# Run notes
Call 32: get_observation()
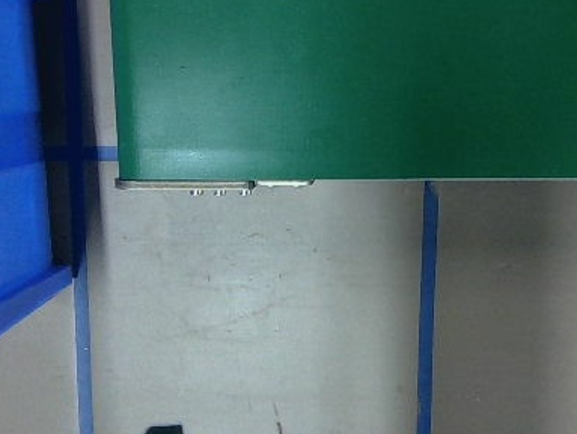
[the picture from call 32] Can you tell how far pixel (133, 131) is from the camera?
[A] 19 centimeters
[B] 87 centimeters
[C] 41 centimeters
C
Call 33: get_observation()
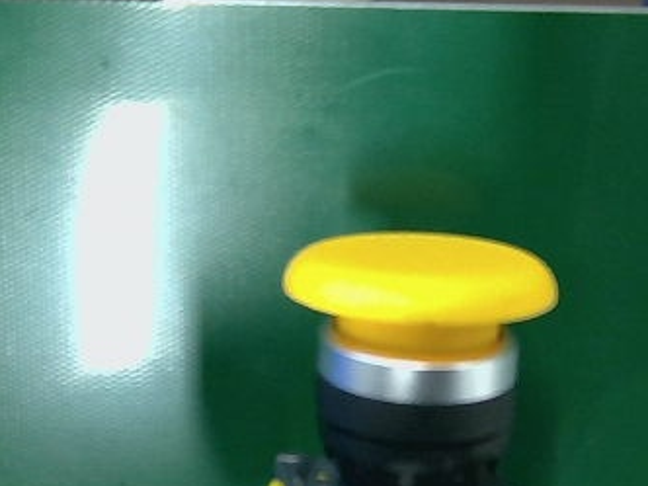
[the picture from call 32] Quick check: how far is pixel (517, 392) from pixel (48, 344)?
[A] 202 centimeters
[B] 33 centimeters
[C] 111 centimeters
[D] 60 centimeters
B
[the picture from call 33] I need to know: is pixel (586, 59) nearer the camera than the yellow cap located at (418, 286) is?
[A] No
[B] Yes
A
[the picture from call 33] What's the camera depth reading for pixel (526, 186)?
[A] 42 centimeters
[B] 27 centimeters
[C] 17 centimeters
C
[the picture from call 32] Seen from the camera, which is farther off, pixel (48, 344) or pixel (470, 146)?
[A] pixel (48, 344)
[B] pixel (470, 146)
A
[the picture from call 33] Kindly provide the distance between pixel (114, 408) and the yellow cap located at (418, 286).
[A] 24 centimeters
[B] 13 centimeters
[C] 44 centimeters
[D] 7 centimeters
D
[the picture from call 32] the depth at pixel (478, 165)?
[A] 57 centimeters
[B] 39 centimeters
B
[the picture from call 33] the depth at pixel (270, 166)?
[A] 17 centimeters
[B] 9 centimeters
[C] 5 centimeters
A
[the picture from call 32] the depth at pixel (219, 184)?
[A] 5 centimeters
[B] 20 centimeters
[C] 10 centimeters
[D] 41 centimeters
D
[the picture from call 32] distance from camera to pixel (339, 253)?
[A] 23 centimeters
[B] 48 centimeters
B
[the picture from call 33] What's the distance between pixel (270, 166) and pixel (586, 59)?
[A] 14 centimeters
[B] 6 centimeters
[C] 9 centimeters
B
